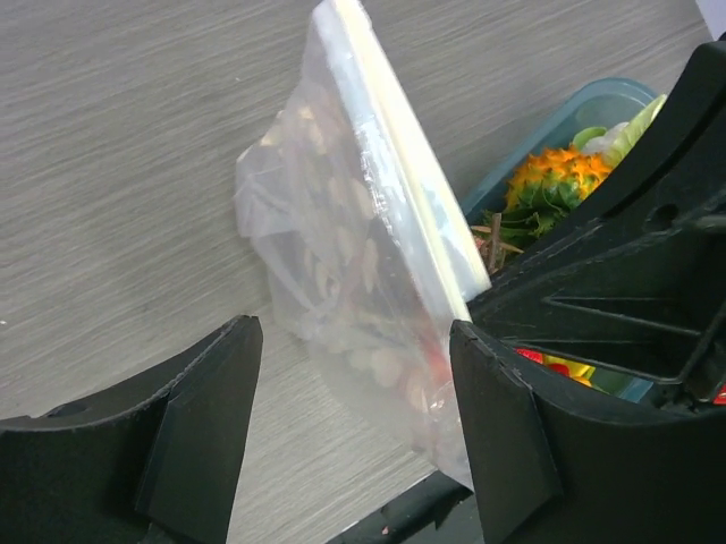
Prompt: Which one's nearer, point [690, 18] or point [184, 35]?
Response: point [184, 35]

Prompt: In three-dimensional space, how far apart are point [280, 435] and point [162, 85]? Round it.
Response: 35 cm

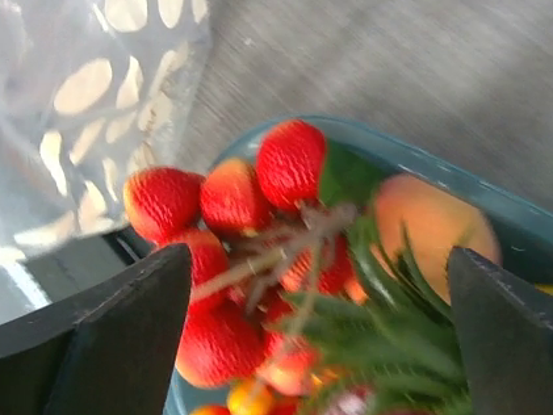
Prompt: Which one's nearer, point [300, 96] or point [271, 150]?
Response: point [271, 150]

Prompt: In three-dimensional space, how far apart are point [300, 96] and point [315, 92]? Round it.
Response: 1 cm

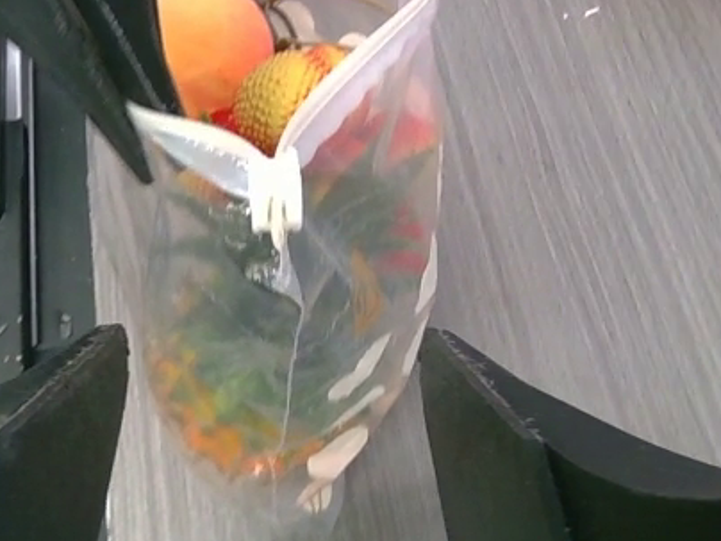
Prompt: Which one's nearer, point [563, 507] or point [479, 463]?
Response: point [563, 507]

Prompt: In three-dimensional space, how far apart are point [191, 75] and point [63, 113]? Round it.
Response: 23 cm

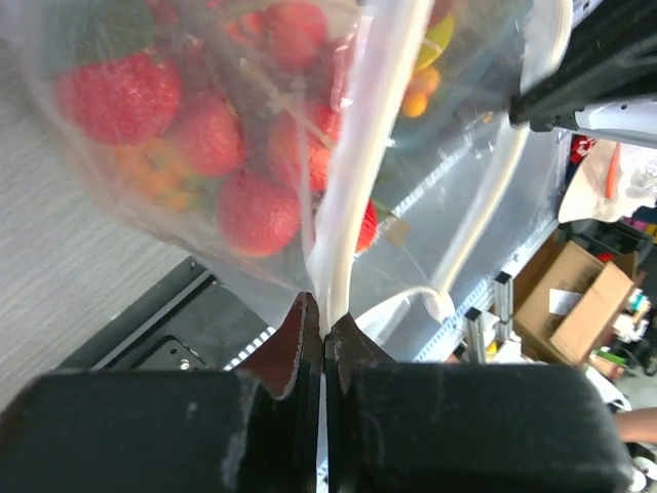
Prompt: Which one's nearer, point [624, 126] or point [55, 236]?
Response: point [55, 236]

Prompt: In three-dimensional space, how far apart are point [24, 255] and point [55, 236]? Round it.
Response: 2 cm

